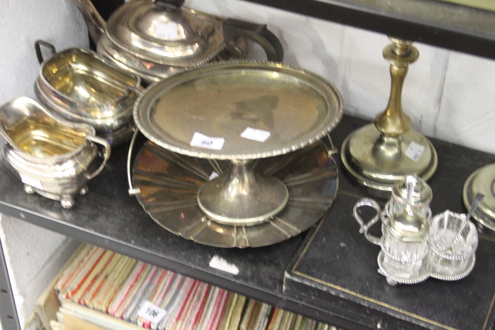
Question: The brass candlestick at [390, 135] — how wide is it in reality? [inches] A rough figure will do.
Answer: Width-wise, the brass candlestick at [390, 135] comes in at 3 inches.

